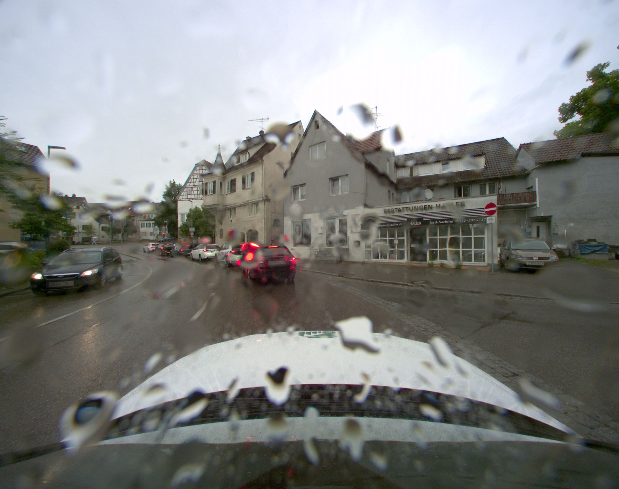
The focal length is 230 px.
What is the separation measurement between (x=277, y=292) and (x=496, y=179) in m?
22.1

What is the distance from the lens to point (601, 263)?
519 inches

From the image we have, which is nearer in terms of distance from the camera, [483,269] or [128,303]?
[128,303]

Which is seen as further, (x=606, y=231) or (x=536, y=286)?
(x=606, y=231)

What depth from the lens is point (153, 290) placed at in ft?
26.0

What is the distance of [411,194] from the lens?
23428 mm

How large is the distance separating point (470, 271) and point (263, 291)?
1020 cm

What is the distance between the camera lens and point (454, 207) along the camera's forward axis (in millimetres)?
12682

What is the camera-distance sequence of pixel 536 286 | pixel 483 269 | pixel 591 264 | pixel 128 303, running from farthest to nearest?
1. pixel 591 264
2. pixel 483 269
3. pixel 536 286
4. pixel 128 303

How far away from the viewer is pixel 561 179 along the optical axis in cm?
1742

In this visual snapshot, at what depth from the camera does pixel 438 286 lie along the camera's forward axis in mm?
7677

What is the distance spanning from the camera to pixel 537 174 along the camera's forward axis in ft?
59.3

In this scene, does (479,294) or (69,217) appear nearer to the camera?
(479,294)

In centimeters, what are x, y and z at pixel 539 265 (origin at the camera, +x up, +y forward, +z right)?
(-103, 1090, 1062)

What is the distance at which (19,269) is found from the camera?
31.1 ft

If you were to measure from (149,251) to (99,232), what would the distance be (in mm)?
50044

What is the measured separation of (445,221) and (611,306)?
7082 millimetres

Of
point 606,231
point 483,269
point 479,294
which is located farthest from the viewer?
point 606,231

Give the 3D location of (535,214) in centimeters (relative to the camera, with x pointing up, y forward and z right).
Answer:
(226, 1831, 1754)

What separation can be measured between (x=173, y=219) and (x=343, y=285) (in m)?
74.6

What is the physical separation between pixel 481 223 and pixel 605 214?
12.7 meters

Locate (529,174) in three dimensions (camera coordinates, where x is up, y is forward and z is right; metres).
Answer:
(5.51, 18.97, 17.62)

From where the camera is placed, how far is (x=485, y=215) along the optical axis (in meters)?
10.8
